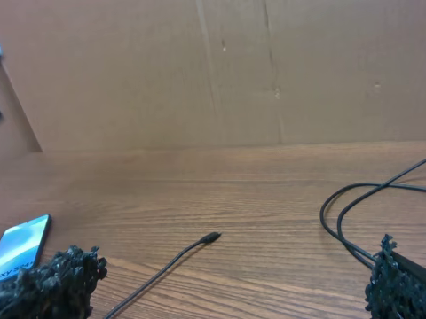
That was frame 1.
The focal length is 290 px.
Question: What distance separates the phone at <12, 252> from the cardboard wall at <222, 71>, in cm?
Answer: 50 centimeters

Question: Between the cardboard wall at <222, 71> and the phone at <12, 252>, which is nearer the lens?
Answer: the phone

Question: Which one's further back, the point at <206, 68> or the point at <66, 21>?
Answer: the point at <66, 21>

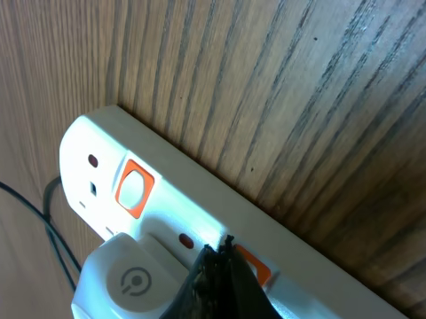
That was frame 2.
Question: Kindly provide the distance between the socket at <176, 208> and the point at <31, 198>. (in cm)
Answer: 26 centimeters

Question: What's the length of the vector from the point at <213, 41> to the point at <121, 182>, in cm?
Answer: 7 centimeters

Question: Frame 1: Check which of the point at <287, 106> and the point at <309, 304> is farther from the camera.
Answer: the point at <287, 106>

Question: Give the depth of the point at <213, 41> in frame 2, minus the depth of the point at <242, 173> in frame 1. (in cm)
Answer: -47 centimeters

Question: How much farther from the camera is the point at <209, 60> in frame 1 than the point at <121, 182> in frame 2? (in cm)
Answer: 51 centimeters

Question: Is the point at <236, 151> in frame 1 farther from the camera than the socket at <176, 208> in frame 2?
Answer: yes

